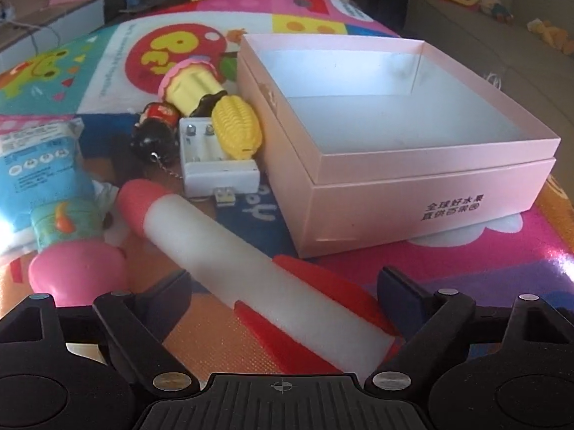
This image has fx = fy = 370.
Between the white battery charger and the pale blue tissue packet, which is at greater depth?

white battery charger

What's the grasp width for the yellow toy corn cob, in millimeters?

29

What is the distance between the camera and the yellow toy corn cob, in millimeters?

235

